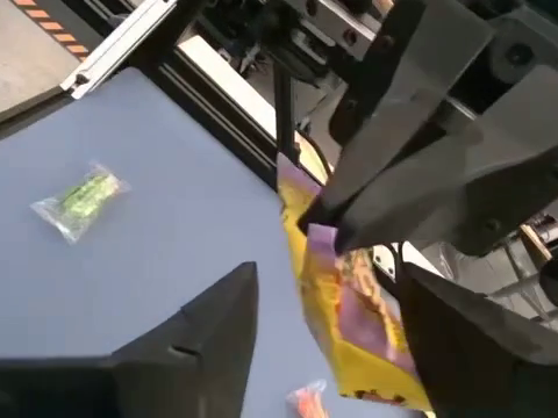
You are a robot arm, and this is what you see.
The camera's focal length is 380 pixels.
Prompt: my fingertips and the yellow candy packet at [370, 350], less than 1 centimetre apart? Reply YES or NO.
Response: NO.

